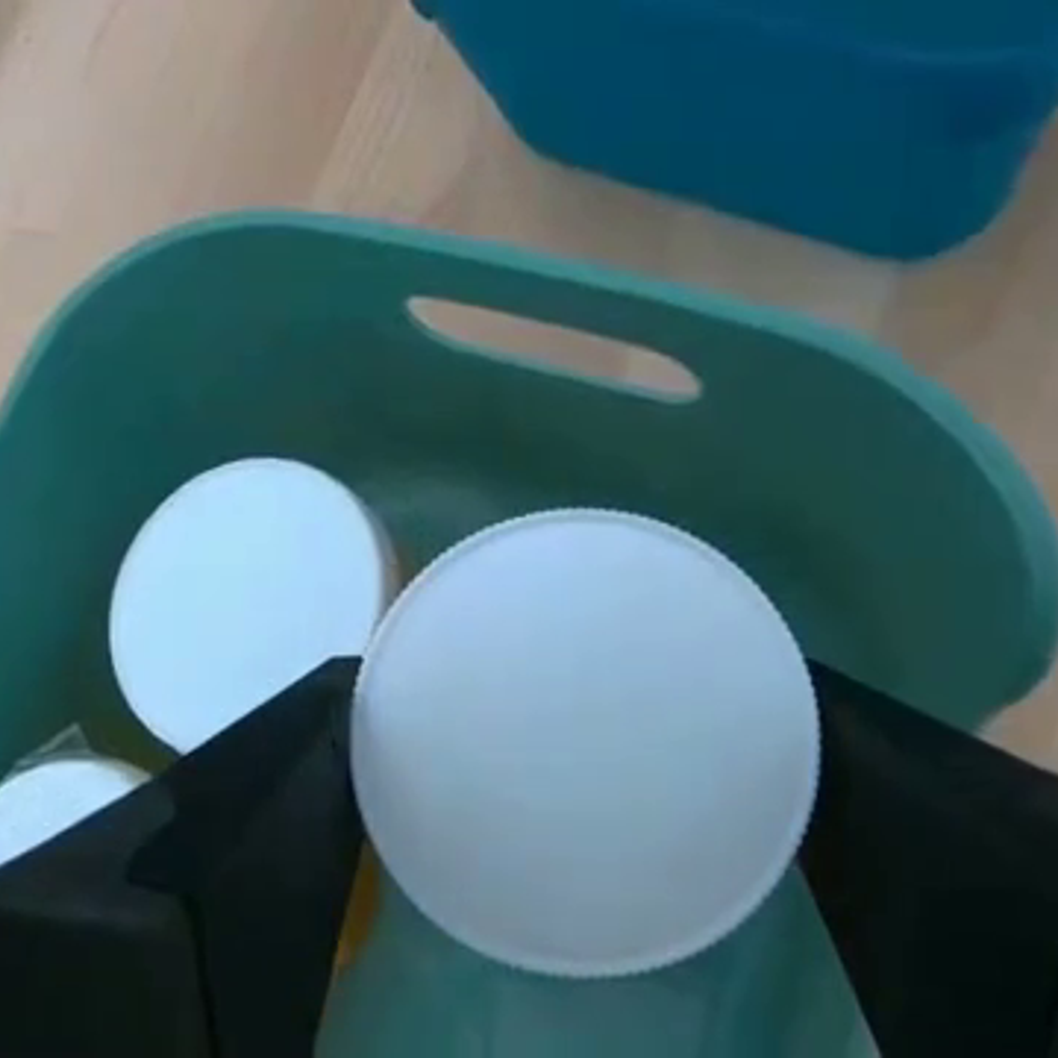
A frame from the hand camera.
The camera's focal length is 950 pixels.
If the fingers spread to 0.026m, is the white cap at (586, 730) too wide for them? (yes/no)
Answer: yes
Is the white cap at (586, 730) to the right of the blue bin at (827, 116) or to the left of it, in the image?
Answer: left
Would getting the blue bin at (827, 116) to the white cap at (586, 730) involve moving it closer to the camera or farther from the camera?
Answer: closer
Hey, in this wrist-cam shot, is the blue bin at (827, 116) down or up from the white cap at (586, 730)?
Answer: up
